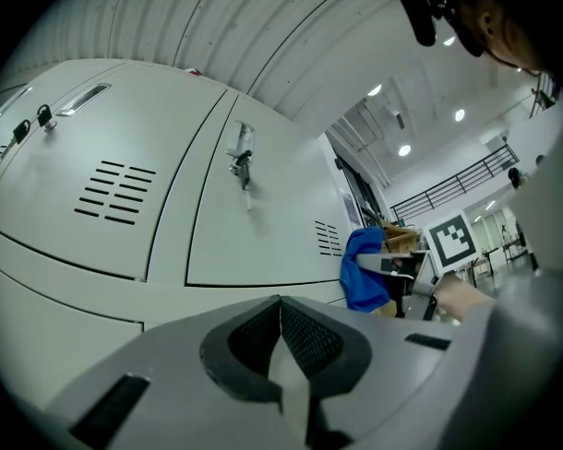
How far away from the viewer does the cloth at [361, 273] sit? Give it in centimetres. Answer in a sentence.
The camera is 21.9 centimetres from the cloth at [361, 273].
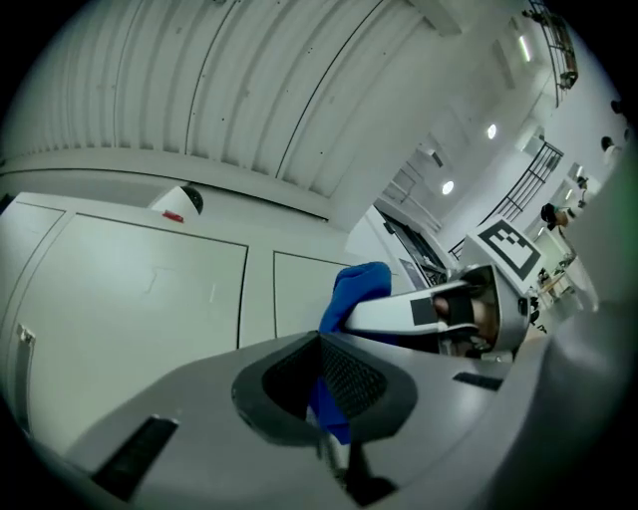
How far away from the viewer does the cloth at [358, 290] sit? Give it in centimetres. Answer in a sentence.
The camera is 12.3 centimetres from the cloth at [358, 290].
